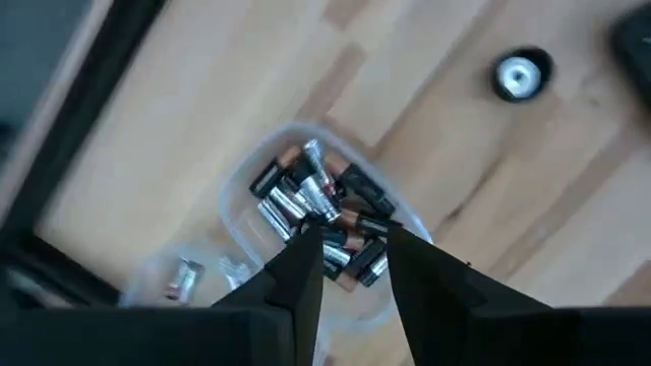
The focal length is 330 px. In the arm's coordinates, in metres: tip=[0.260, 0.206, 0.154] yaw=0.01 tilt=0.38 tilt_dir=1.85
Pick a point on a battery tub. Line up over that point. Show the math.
Battery tub: pixel (305, 208)
Going straight down, the gripper lands at: (362, 214)
Error right in the image ≈ -0.044 m
Error up in the image ≈ 0.004 m
Image right, in the arm's axes = (cos(yaw), sin(yaw)) = (cos(0.01), sin(0.01)) = (1.000, 0.010)
Image up, in the arm's axes = (-sin(yaw), cos(yaw)) = (-0.010, 1.000)
Move = error right * image right + error up * image up = -0.044 * (1.000, 0.010) + 0.004 * (-0.010, 1.000) = (-0.044, 0.004) m
Target = tip + move = (0.260, 0.206) + (-0.044, 0.004) = (0.216, 0.210) m
Distance to move = sqrt((-0.044)^2 + 0.004^2) = 0.044 m
Lined up to begin with (within 0.02 m)? 0.044 >= 0.02, so no
